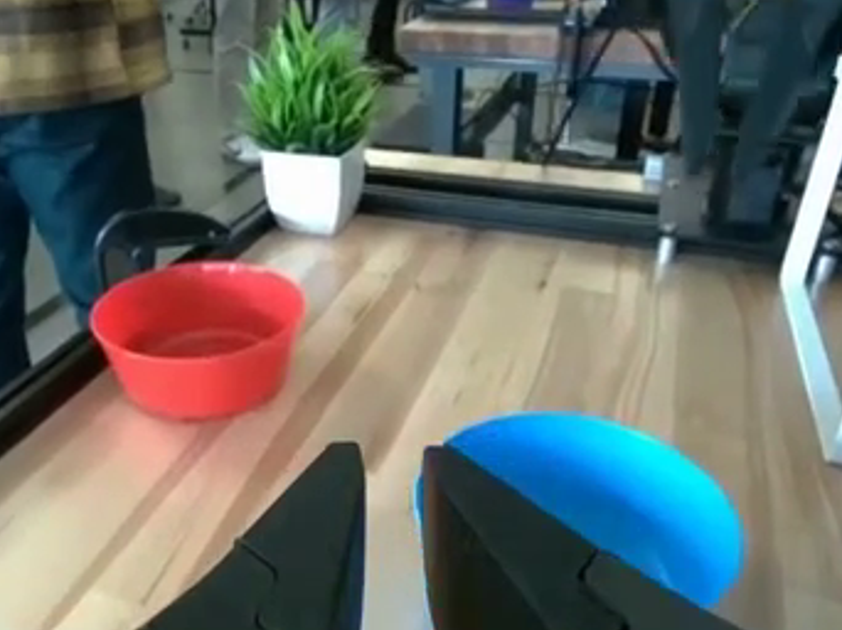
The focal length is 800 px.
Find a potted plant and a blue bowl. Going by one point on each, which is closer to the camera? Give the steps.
Potted plant: pixel (311, 92), depth ≈ 61.2 cm
Blue bowl: pixel (611, 481), depth ≈ 34.8 cm
Compare the depths: 34.8 < 61.2
Closer: blue bowl
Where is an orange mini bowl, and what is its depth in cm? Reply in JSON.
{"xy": [195, 321], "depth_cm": 51.4}
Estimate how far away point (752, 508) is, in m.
0.370
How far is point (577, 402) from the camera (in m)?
0.452
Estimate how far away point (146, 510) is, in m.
0.379
